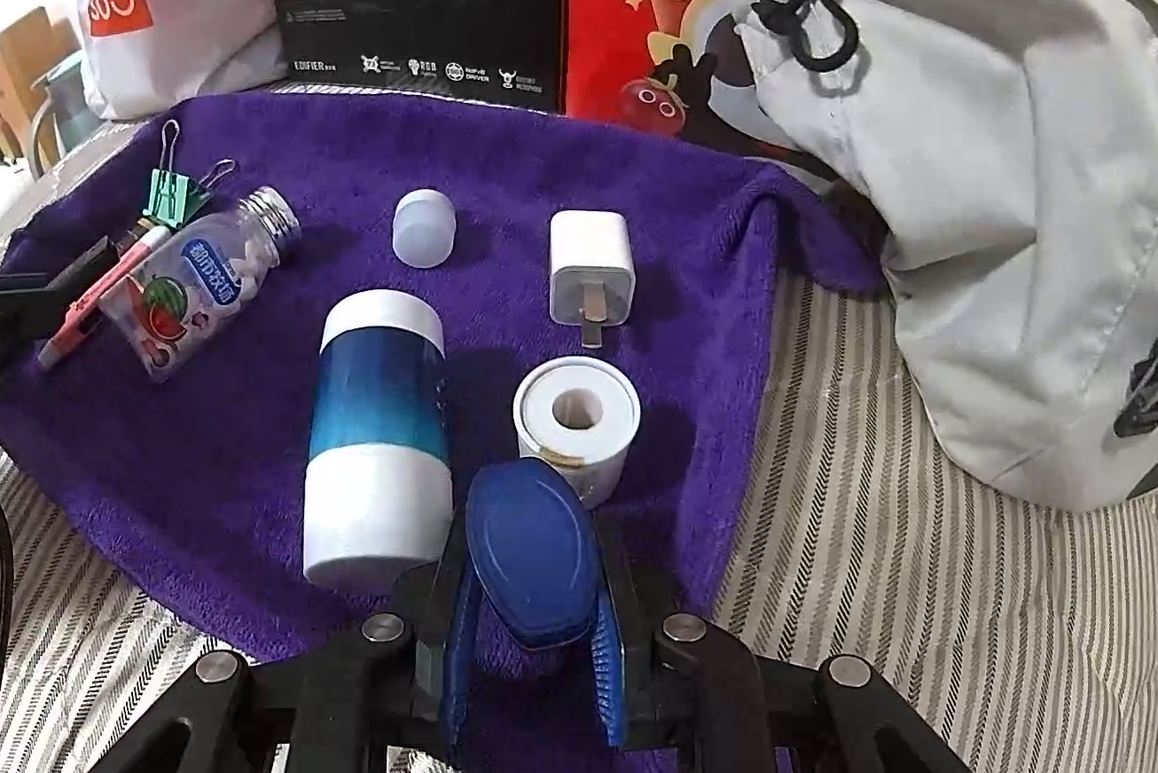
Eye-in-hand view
Query: Need the farther of the blue-and-white cylinder and the small white USB light from the camera.
Result: The small white USB light
Query: 2.1 inches of clearance, enough for the white charger plug? Write 1 for yes and 0 for no.
Result: 1
Query: What's the spatial distance between the white tape roll seen at (x=576, y=420) and the small white USB light seen at (x=423, y=229)? No need to be exact.
Result: 4 inches
Query: How far back from the lens is the white charger plug? No need to be exact.
Result: 6 inches
Query: Along the viewing direction, how far away is the white tape roll? No need to be exact.
Result: 5 inches
